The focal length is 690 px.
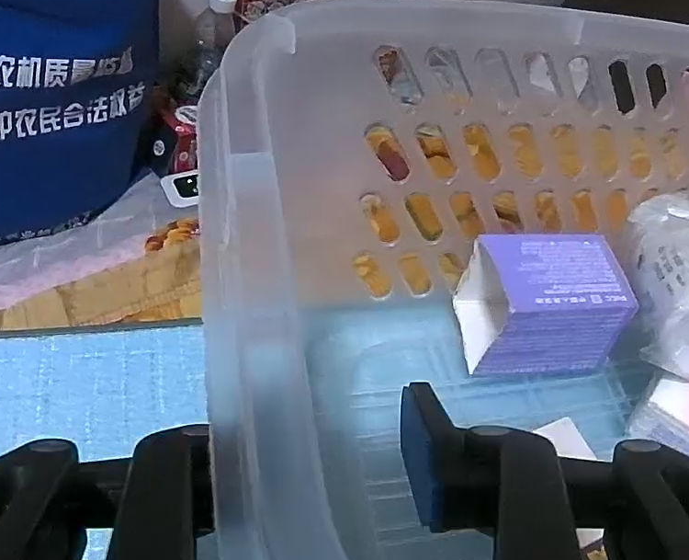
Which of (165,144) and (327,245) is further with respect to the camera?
(165,144)

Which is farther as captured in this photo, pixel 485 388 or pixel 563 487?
pixel 485 388

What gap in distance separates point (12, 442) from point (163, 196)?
1.852 feet

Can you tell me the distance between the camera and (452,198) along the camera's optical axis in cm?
23.5

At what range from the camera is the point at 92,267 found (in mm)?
663

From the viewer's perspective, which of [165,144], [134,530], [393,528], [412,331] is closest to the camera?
[134,530]

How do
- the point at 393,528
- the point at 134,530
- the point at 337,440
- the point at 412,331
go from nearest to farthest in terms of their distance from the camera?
the point at 134,530 < the point at 393,528 < the point at 337,440 < the point at 412,331

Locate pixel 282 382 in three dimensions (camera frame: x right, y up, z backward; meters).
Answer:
(-0.010, -0.017, -0.110)

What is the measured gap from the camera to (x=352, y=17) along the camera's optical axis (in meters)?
0.184

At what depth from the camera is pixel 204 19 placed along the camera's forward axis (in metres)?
0.793

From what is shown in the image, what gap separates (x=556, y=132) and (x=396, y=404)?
0.361 feet

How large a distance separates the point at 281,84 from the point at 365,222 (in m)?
0.067

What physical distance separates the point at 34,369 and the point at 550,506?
215mm

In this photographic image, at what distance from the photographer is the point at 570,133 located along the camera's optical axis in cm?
22.6

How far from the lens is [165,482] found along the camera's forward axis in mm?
87

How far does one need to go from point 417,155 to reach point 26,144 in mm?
520

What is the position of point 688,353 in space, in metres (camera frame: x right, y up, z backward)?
(0.114, -0.025, -0.206)

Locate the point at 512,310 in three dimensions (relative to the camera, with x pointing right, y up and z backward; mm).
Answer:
(55, -10, -221)

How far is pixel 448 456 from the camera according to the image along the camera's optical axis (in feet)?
0.337

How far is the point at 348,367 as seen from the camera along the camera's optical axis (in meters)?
0.249

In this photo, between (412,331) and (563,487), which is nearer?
(563,487)

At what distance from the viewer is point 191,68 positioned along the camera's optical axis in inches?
32.51

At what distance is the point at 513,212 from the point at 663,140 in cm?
6.6
